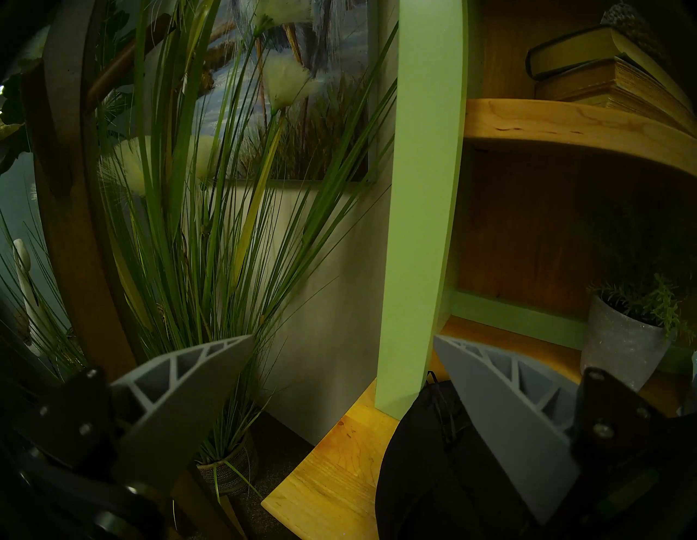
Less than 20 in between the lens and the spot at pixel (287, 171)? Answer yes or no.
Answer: No
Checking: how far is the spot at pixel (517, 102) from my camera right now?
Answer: Roughly 6.5 in
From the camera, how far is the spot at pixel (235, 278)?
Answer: Roughly 24.6 in
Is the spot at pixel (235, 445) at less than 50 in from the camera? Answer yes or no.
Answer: Yes
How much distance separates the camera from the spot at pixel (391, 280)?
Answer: Roughly 9.6 in
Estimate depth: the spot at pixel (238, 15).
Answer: Roughly 22.8 in
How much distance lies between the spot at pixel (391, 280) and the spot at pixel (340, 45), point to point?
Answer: Roughly 19.6 in
